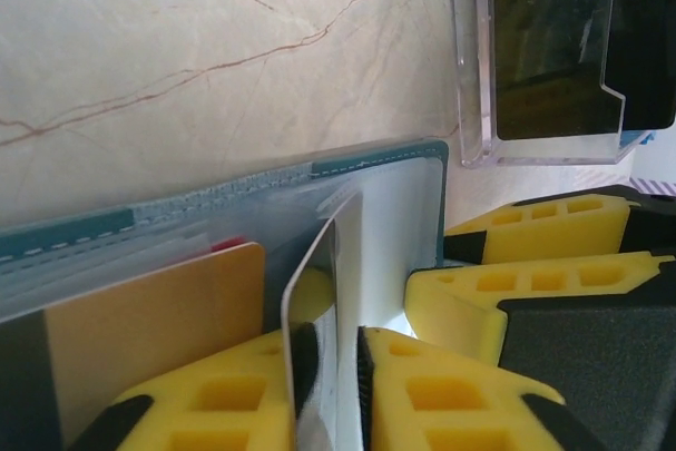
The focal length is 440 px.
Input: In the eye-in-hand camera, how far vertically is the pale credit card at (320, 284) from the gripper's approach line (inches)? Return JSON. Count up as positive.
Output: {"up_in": 0.6}
